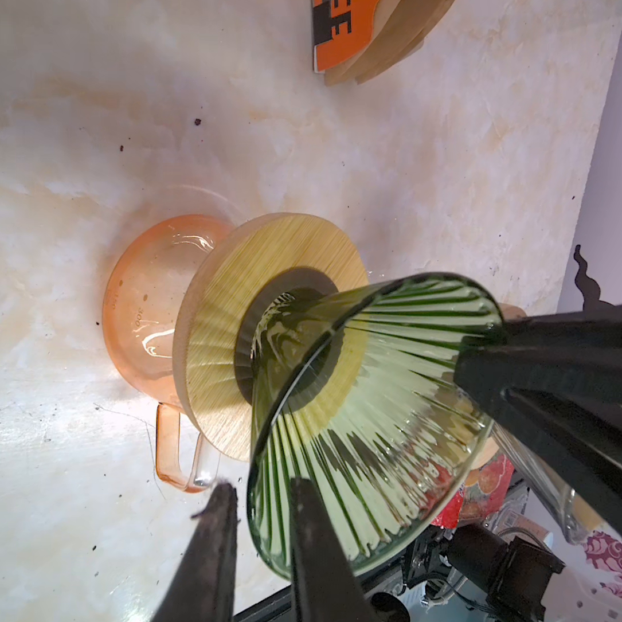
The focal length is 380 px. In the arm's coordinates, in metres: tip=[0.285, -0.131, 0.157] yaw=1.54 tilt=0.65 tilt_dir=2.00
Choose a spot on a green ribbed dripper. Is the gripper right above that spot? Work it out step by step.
Green ribbed dripper: pixel (367, 423)
Where the gripper would land: (104, 342)
Offset right in the image ~ 0.079 m
Offset up in the image ~ -0.018 m
Image right, in the arm's axes = (cos(yaw), sin(yaw)) = (cos(1.54), sin(1.54)) = (0.031, 1.000)
Image up, in the arm's axes = (-sin(yaw), cos(yaw)) = (-1.000, 0.031)
Move = offset right * image right + offset up * image up = 0.079 * (0.031, 1.000) + (-0.018) * (-1.000, 0.031) = (0.020, 0.078) m
Target = tip + move = (0.285, -0.131) + (0.020, 0.078) = (0.305, -0.053) m
Distance to move = sqrt(0.020**2 + 0.078**2) = 0.081 m
Lined up (within 0.02 m)? 0.081 >= 0.02, so no
